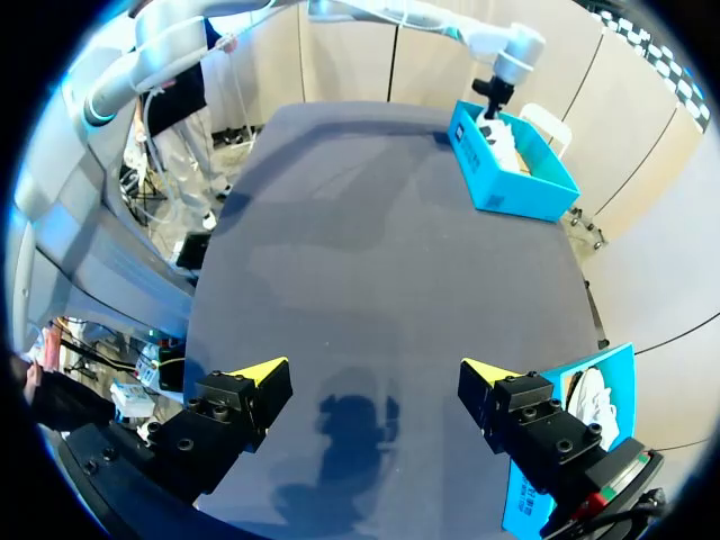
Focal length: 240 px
| camera-to-spot at x=518, y=297 distance | 44.9 centimeters |
| the spot at x=206, y=186 z-depth | 121.8 centimeters |
| depth diff the spot at x=335, y=156 - the spot at x=326, y=377 | 22.5 centimeters |
| the spot at x=212, y=330 camera distance | 37.7 centimeters |
